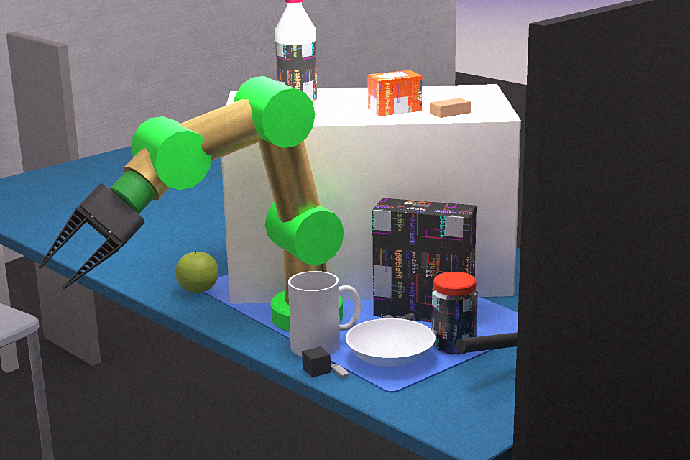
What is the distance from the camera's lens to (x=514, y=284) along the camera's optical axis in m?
1.965

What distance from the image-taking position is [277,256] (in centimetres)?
193.2

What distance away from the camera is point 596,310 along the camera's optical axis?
141.7cm

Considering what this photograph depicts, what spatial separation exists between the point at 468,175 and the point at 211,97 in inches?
138.78

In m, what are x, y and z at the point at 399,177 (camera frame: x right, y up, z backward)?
(0.091, 0.089, -1.887)

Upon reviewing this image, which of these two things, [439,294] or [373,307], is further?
[373,307]

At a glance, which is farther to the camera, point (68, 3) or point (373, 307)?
point (68, 3)

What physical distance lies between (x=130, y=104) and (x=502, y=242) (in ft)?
10.576

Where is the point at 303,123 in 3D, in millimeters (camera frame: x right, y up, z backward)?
(-63, 162, -1722)

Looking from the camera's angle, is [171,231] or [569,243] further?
[171,231]

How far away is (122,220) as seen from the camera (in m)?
1.674

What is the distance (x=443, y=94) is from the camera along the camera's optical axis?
2.041m

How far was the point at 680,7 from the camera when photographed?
54.47 inches

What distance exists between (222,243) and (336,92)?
0.400m

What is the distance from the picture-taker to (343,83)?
6085 mm

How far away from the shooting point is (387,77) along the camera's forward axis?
74.76 inches

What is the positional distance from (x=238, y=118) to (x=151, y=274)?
50.5cm
